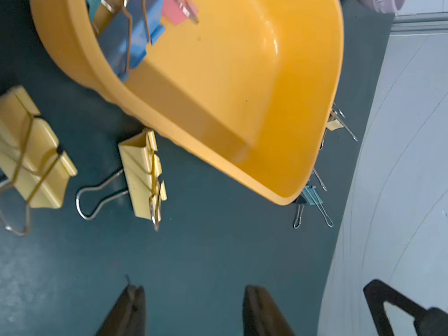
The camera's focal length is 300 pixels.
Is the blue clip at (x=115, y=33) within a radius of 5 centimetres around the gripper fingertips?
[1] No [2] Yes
1
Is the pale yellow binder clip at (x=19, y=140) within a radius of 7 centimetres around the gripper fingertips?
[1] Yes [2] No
2
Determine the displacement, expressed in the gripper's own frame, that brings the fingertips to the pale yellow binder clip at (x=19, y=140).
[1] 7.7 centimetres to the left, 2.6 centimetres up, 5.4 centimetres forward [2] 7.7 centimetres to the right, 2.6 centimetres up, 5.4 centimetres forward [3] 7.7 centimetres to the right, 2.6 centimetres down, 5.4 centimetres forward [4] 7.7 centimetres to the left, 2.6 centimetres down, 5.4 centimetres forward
1
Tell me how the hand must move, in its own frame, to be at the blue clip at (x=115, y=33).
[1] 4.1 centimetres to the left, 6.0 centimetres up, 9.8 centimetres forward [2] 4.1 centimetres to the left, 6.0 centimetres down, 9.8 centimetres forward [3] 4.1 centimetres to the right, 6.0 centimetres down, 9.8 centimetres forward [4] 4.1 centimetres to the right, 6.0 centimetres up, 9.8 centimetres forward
1
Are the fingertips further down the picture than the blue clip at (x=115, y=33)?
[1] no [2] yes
2
